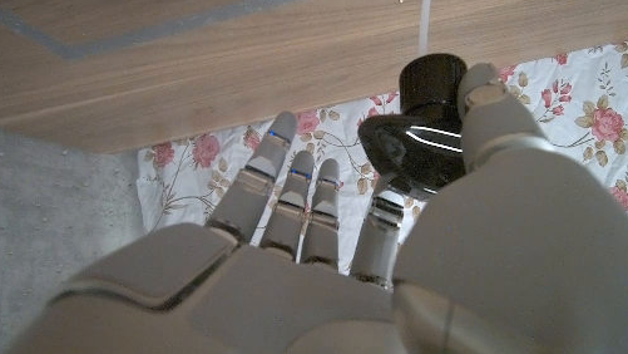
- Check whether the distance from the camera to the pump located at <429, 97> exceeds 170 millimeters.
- No.
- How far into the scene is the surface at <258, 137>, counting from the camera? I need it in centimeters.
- Approx. 57.4 centimeters.
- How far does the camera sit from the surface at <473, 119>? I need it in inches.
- Approx. 3.5 inches.
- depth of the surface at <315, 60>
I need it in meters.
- Approx. 0.402 meters.
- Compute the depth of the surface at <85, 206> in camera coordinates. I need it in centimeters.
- Approx. 57.1 centimeters.
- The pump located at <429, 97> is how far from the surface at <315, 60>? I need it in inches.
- Approx. 12.3 inches.
